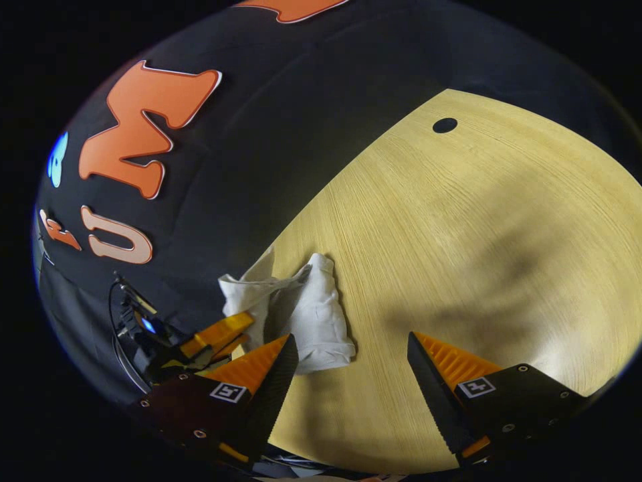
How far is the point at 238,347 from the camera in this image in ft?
1.97

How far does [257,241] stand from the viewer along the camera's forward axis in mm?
669

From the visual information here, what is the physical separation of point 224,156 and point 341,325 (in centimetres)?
44.2

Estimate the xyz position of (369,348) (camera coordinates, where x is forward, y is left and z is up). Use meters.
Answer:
(0.257, -0.063, -0.169)

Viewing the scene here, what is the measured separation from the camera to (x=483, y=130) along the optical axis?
220 mm

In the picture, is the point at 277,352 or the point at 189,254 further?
the point at 189,254

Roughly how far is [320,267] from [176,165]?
16.07 inches

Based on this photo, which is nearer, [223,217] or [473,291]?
[473,291]

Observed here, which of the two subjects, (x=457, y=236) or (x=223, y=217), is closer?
(x=457, y=236)

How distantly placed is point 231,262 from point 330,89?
0.67 metres

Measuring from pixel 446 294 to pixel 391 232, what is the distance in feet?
0.45

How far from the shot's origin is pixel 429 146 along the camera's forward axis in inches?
12.01

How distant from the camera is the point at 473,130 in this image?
0.24m

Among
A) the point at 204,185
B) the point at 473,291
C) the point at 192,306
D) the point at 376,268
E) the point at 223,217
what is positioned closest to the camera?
the point at 473,291

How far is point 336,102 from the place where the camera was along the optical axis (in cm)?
36.3

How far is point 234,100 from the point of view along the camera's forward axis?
30.5 centimetres

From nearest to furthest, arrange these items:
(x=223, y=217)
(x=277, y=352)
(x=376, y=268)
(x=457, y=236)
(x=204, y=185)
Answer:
(x=277, y=352)
(x=457, y=236)
(x=376, y=268)
(x=204, y=185)
(x=223, y=217)

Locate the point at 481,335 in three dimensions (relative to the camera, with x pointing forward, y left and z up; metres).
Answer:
(0.150, -0.158, -0.109)

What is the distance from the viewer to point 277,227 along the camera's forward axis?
2.120 feet

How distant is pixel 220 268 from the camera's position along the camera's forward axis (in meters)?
0.72

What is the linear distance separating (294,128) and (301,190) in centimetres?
19.6

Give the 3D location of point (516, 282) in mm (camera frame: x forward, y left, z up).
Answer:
(141, -192, -47)

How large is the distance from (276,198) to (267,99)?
0.959ft
